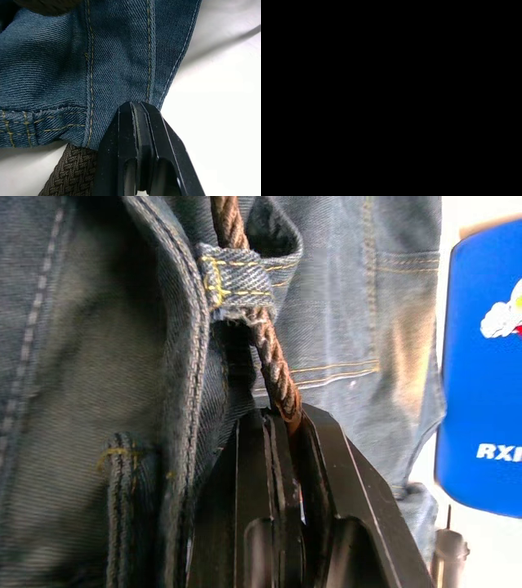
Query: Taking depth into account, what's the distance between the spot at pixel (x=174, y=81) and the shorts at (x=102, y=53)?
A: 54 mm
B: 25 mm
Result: A
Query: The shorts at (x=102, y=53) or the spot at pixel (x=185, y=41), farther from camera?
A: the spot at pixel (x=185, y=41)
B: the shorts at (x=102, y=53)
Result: A
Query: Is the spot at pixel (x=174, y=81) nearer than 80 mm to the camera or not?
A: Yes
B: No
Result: B
